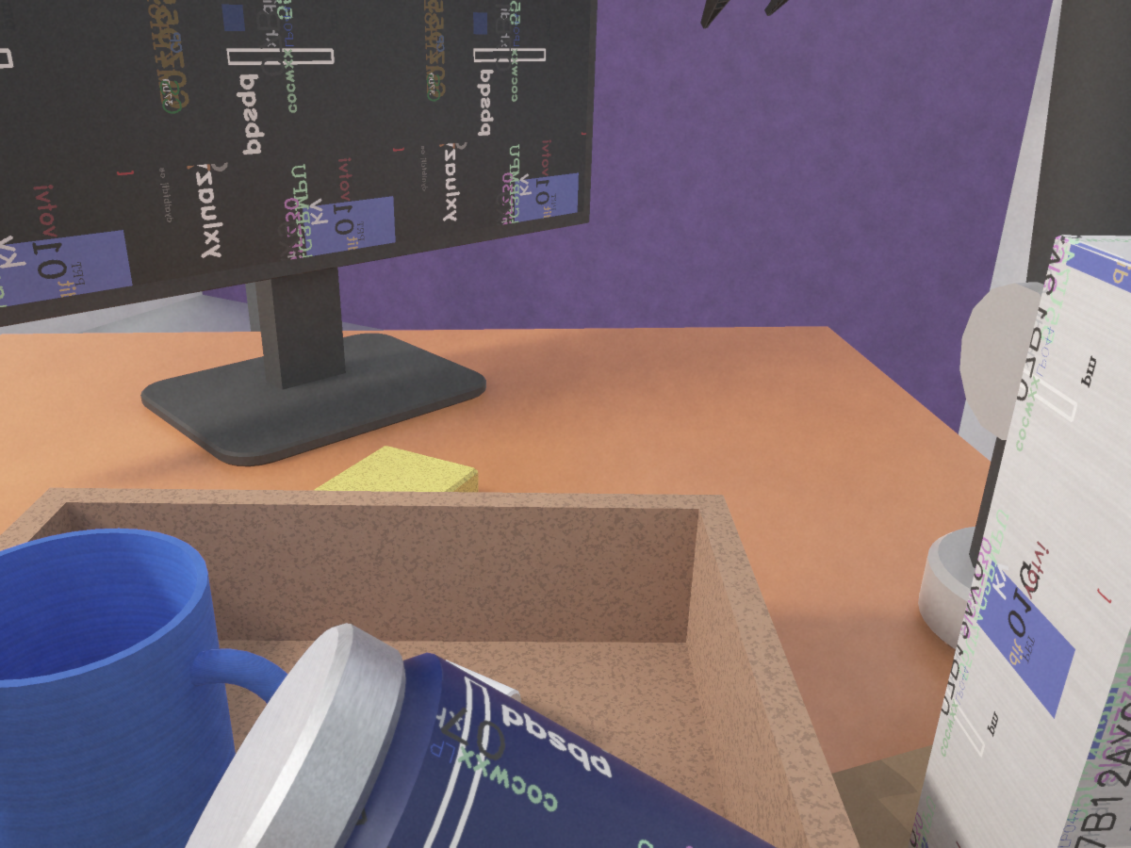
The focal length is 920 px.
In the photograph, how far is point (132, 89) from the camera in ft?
1.797

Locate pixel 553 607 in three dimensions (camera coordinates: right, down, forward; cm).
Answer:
(-0.5, 8.4, 42.4)

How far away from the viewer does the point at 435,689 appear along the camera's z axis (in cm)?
17.1

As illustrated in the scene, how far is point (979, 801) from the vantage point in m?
0.263

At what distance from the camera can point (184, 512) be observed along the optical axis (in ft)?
1.309

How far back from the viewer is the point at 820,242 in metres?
2.602

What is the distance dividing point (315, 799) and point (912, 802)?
281 mm

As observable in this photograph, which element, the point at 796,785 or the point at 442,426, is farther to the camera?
the point at 442,426

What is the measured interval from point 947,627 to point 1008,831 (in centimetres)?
19.8

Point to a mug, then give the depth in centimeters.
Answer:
[122,711], 25.4 centimeters

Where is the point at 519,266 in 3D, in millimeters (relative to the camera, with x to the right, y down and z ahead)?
(-152, -525, 3061)

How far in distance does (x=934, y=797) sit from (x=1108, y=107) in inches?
10.42

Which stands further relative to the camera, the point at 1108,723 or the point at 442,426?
the point at 442,426

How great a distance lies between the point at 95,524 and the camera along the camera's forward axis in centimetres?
40.0

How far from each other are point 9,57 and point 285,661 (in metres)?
0.363

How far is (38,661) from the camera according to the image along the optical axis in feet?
1.027

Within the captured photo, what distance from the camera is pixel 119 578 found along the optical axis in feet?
1.034

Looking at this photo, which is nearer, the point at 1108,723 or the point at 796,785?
the point at 1108,723
